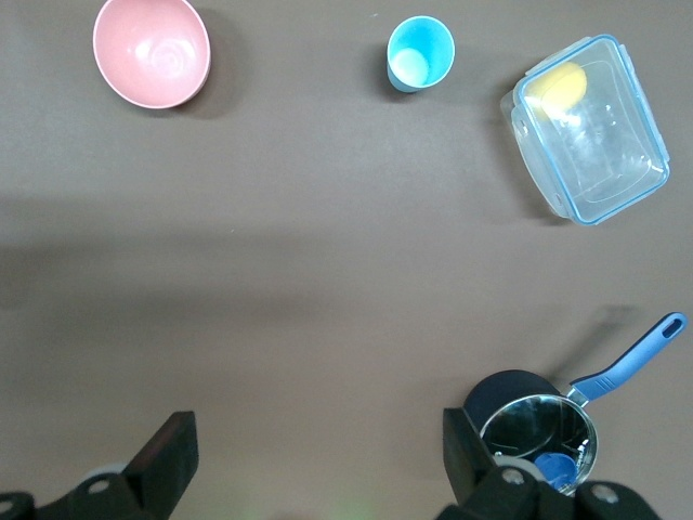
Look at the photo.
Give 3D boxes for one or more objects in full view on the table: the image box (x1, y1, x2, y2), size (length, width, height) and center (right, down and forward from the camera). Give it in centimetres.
1. clear plastic food container: [501, 35, 669, 225]; [20.4, 15.2, 8.0]; [29.3, -15.6, 52.9] cm
2. blue cup: [388, 16, 455, 93]; [8.2, 7.4, 6.5]; [8.7, -24.6, 51.5] cm

